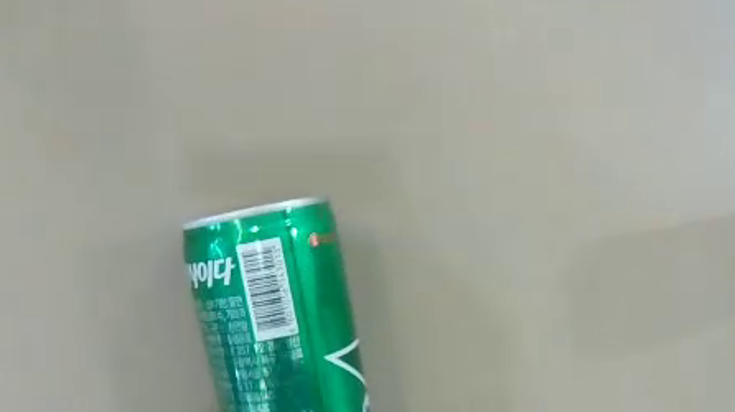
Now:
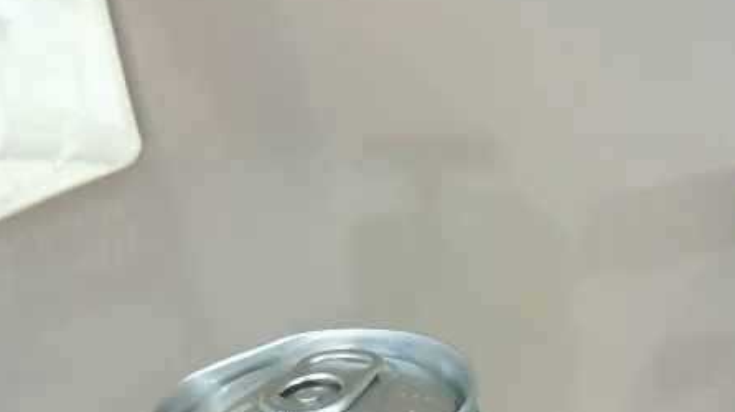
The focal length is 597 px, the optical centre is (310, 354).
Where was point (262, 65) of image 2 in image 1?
[78, 0]
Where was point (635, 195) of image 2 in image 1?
[641, 238]
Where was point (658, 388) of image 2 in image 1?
out of view
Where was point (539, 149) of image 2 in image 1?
[512, 158]
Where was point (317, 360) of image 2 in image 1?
moved
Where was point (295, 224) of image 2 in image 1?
[107, 263]
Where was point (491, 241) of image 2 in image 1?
[429, 302]
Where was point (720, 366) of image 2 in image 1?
out of view
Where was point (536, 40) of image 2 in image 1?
out of view
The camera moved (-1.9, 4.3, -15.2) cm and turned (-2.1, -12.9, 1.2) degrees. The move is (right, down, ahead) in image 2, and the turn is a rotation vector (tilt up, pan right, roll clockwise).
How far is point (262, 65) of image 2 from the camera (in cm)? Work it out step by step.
Same point in image 1: (78, 0)
Lens distortion: too large to triangulate
Estimated depth ~ 35.9 cm
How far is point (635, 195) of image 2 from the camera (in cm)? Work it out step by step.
Same point in image 1: (641, 238)
Lens distortion: too large to triangulate
Estimated depth ~ 35.0 cm
